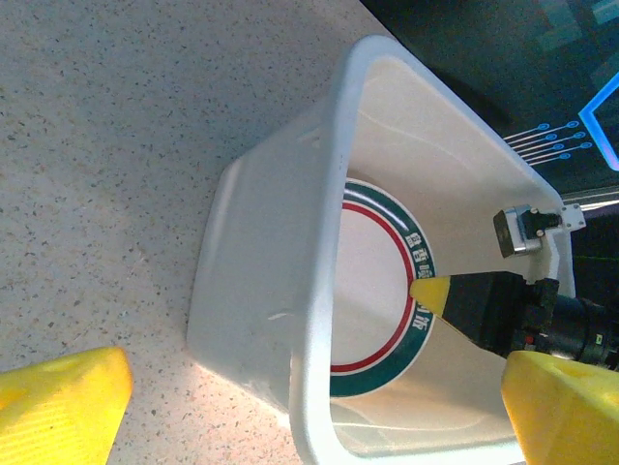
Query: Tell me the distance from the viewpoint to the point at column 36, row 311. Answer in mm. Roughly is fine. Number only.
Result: 235
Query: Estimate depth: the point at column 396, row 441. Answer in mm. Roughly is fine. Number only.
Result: 201
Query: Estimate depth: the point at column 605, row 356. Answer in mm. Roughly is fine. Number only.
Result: 268
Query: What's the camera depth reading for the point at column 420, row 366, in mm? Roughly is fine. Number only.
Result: 441
